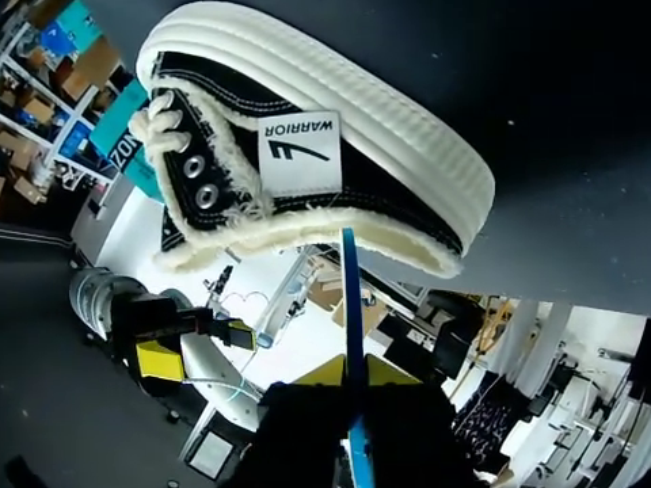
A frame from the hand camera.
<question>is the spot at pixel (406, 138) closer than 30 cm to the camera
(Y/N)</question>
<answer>Y.</answer>
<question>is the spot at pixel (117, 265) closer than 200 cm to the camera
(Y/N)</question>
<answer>N.</answer>
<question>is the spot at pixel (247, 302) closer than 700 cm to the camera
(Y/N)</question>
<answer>Y.</answer>
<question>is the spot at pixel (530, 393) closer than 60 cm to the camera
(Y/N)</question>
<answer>N.</answer>
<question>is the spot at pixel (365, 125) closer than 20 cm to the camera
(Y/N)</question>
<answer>Y.</answer>
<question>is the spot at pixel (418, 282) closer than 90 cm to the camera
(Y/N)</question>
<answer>Y.</answer>
